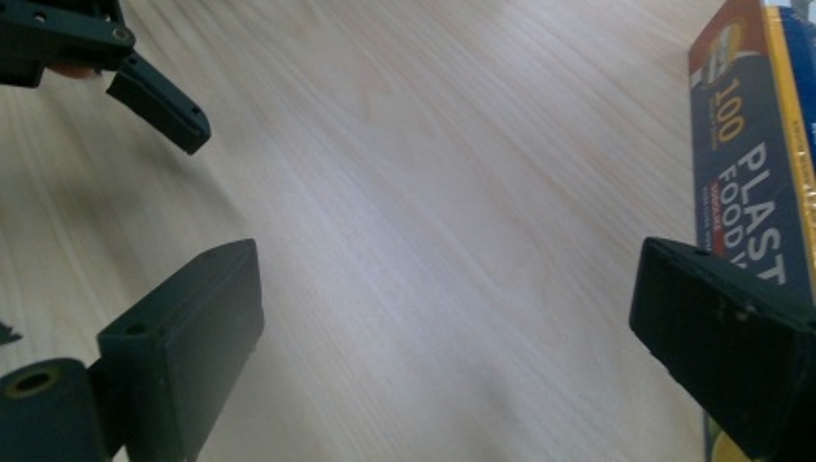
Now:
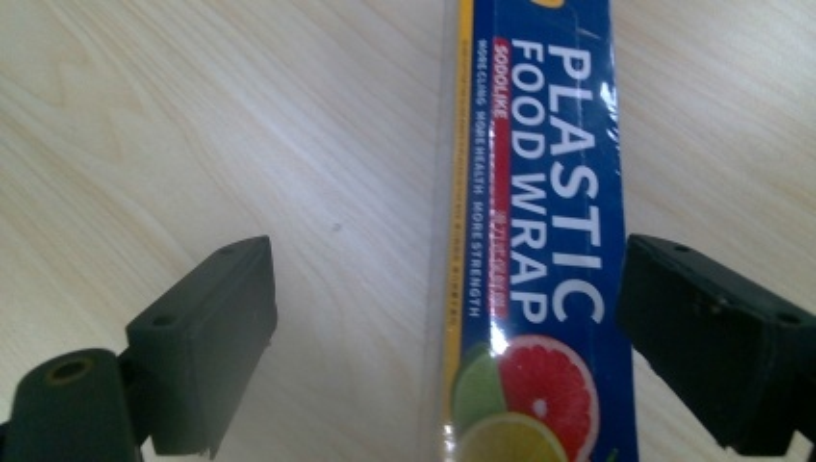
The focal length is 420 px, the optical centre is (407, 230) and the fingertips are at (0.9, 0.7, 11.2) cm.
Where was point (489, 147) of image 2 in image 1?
out of view
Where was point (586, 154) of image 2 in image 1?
out of view
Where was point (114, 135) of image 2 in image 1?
[409, 150]
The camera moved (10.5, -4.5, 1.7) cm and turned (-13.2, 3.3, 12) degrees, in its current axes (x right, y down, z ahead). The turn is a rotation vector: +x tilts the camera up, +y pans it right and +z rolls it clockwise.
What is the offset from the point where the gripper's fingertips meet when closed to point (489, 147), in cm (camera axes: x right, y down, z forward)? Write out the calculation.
Match in image 1: out of view, so can't triangulate
Depth by eye ≈ 11.9 cm
Right of the camera = (x − centre x) × depth / focal length = (489 − 407) × 11.9 / 420 = 2.3 cm
Down from the camera = (y − centre y) × depth / focal length = (147 − 230) × 11.9 / 420 = -2.4 cm
From the fingertips = (right, down, depth) − fingertips = (2.3, -2.4, 11.9) − (0.9, 0.7, 11.2) = (1.4, -3.1, 0.7) cm
Is that point where the fingertips would close? no
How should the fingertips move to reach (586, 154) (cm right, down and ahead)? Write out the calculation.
Match in image 1: out of view, so can't triangulate
Depth by eye ≈ 11.9 cm
Right of the camera = (x − centre x) × depth / focal length = (586 − 407) × 11.9 / 420 = 5.1 cm
Down from the camera = (y − centre y) × depth / focal length = (154 − 230) × 11.9 / 420 = -2.2 cm
From the fingertips = (right, down, depth) − fingertips = (5.1, -2.2, 11.9) − (0.9, 0.7, 11.2) = (4.2, -2.9, 0.7) cm
Is that point where the fingertips would close? no
